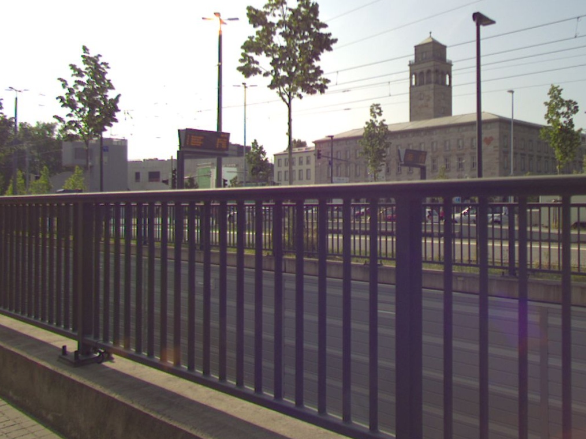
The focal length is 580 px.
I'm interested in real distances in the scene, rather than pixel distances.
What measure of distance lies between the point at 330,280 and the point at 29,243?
6.06 meters

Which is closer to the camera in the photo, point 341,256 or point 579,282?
point 579,282

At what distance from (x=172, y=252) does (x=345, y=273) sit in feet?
17.1

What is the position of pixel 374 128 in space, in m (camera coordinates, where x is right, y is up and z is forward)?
(4.37, 4.71, 30.12)

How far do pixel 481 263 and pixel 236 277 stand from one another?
533 centimetres

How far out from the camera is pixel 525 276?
7561 mm

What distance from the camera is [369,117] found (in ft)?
100

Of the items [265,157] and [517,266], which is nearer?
[517,266]

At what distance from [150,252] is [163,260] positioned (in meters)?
0.53

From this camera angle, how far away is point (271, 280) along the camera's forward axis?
36.0 ft

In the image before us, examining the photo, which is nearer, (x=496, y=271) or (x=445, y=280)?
(x=445, y=280)

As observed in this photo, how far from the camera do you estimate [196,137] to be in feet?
59.8

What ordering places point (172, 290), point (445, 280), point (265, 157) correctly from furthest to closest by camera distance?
point (265, 157) > point (172, 290) > point (445, 280)

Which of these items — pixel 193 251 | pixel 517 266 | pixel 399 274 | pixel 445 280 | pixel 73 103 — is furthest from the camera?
pixel 73 103

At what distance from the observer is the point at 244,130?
6256 cm

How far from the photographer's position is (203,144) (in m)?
18.5

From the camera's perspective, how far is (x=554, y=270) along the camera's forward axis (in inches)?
284

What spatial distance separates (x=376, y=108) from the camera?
3094cm

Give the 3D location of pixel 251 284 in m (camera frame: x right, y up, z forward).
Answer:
(-0.78, -1.22, 11.35)

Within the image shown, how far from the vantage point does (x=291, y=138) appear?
12662mm

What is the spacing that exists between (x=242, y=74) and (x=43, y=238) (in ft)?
29.1

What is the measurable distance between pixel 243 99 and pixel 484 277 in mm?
56917

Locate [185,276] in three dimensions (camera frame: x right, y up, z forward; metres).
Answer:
(-2.34, -1.19, 13.02)
